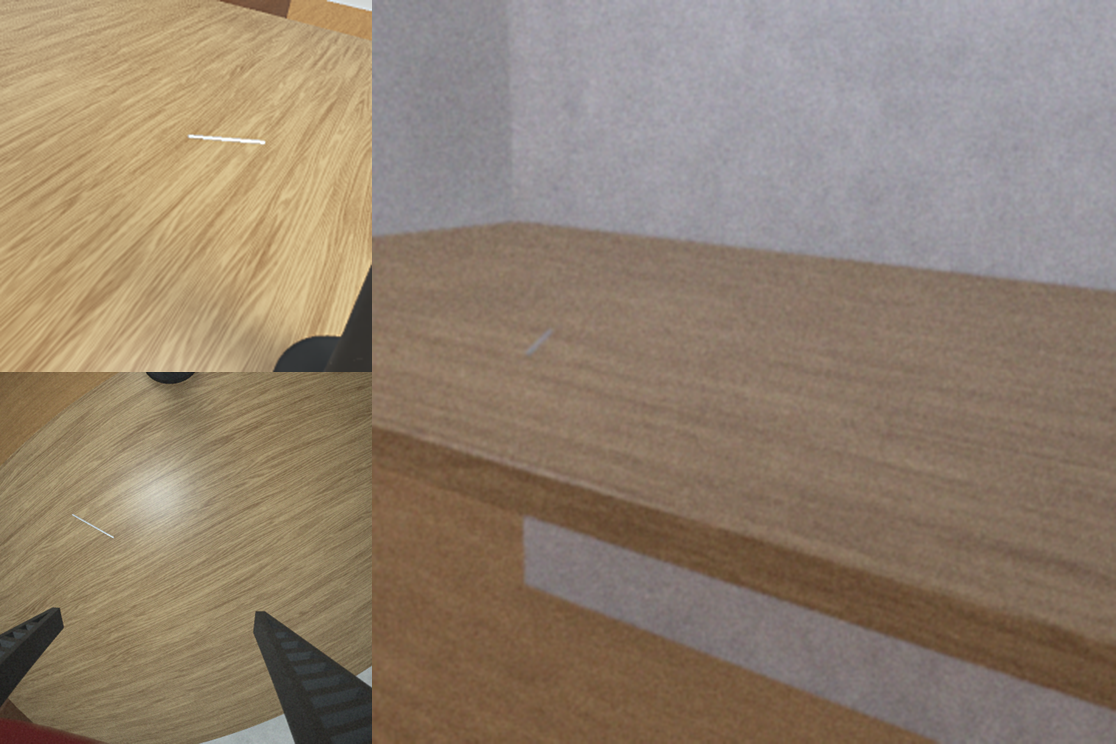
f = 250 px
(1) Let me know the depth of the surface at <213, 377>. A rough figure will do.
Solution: 33 cm
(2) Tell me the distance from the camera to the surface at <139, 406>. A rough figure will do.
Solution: 34 cm
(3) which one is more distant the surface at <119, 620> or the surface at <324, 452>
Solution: the surface at <119, 620>
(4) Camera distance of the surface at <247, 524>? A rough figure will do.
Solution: 40 cm
